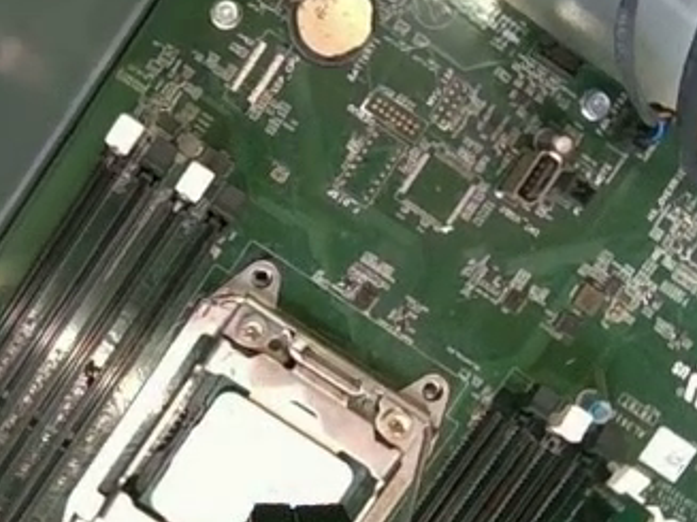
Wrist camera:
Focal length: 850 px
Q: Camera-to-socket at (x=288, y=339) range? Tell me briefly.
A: 0.226 m.
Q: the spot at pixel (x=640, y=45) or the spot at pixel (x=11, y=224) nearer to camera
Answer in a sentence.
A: It looks like the spot at pixel (x=11, y=224) is nearer.
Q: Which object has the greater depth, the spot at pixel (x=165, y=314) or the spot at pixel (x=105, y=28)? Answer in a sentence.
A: The spot at pixel (x=165, y=314) is farther.
